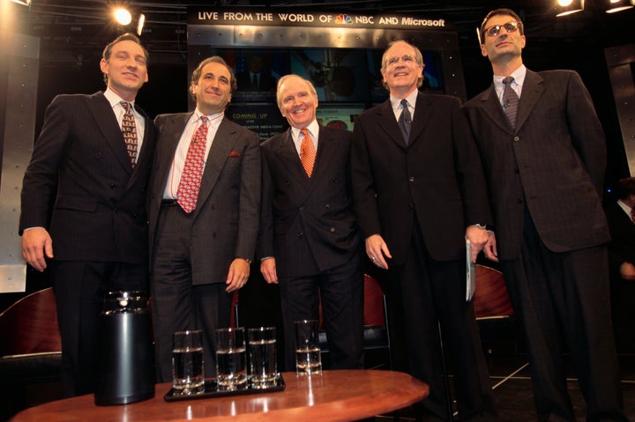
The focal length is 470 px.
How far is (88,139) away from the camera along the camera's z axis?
2098 mm

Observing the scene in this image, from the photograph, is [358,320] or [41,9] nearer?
[358,320]

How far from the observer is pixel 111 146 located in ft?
6.96

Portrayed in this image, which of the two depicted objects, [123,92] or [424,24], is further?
[424,24]

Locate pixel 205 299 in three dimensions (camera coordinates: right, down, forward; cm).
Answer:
(-50, 40, 207)

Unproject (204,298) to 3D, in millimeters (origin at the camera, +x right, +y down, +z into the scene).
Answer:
(-505, 389, 2078)

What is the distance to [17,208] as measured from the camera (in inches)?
173

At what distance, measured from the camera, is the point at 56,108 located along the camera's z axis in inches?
82.9

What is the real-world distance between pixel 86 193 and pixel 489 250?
180cm

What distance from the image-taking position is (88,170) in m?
2.05

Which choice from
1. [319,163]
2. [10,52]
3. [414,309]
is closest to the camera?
[414,309]

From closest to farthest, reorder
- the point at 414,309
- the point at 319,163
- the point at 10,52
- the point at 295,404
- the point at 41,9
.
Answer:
the point at 295,404, the point at 414,309, the point at 319,163, the point at 10,52, the point at 41,9

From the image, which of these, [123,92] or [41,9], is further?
[41,9]

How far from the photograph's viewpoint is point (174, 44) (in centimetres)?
614

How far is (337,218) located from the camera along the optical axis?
2217 millimetres

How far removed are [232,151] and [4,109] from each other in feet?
11.5

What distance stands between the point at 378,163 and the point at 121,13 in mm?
4044

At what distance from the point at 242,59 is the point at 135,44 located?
2527mm

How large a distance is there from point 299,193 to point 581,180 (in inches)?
48.5

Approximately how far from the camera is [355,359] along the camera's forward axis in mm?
2057

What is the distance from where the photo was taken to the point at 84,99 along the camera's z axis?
7.19 ft

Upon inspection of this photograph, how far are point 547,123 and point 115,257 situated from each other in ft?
6.44

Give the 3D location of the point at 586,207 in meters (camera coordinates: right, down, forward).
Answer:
(1.11, -0.01, 1.92)
